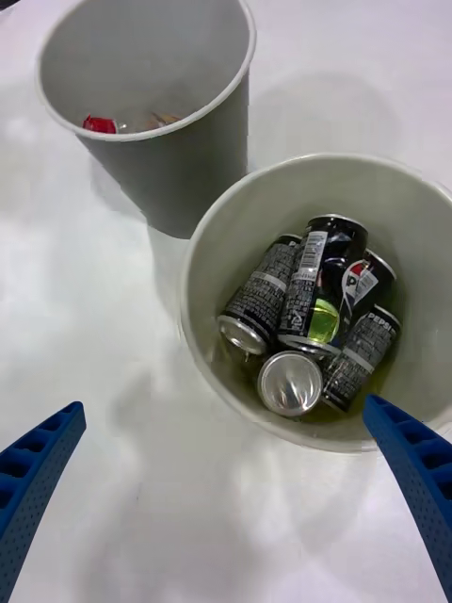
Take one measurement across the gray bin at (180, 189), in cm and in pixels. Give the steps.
True size: about 18.6 cm
Edges: (56, 119), (248, 119)
Apparent size = 248 - 56 = 192 px
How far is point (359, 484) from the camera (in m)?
0.40
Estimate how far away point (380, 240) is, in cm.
32.6
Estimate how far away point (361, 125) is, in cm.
53.8
